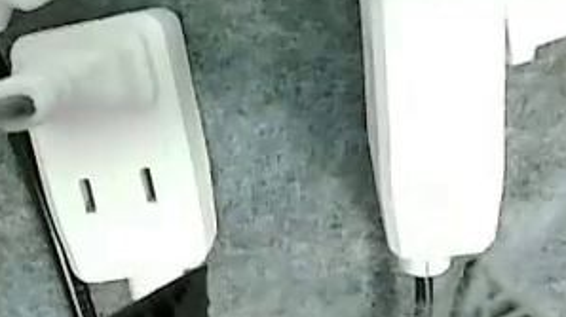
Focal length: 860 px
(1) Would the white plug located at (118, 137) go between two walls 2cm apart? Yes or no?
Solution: no
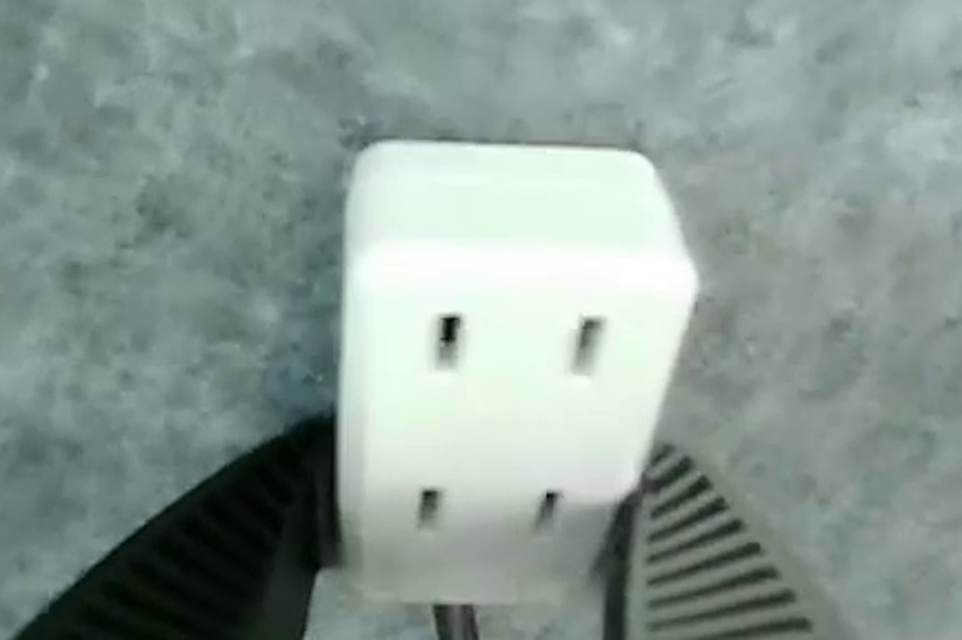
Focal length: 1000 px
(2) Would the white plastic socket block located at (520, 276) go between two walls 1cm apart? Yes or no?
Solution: no
